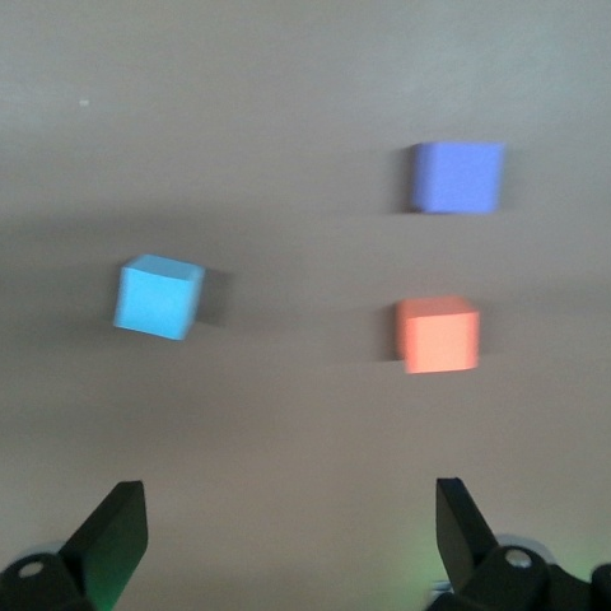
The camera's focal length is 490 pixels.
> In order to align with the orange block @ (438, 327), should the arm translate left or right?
For the orange block @ (438, 327), it's right.
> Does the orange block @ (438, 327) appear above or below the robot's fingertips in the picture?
The orange block @ (438, 327) appears above the robot's fingertips in the picture.
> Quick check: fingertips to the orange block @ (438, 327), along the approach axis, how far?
12.6 inches ahead.
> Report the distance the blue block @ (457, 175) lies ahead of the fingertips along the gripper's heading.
11.2 inches ahead.
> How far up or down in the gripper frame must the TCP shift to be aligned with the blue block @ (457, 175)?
5.7 inches up in the tool frame.
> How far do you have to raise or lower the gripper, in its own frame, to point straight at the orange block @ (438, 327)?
Approximately 0.1 inches up.
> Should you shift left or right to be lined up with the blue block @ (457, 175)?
Looks like right.
